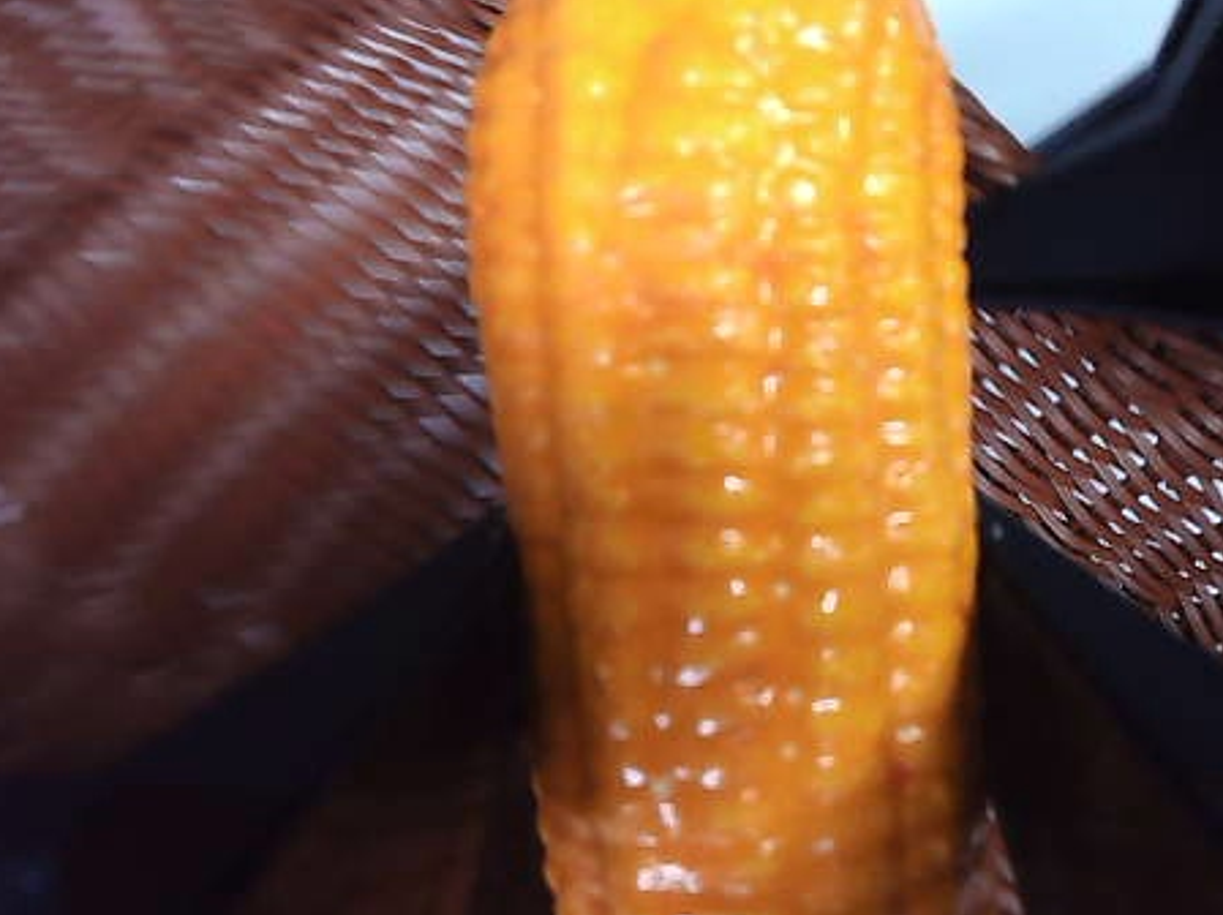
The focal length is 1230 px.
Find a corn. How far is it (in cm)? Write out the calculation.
Position in the image: (725, 420)
Edges: (495, 416), (971, 396)
Size in pixels = √((971 - 495)² + (416 - 396)²) = 476 px
Actual size ≈ 4.3 cm
Depth = focal length × actual size / size in pixels = 1230 × 4.3 / 476 = 11.1 cm
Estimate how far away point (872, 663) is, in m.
0.104
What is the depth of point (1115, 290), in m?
0.217
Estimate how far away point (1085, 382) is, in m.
0.265
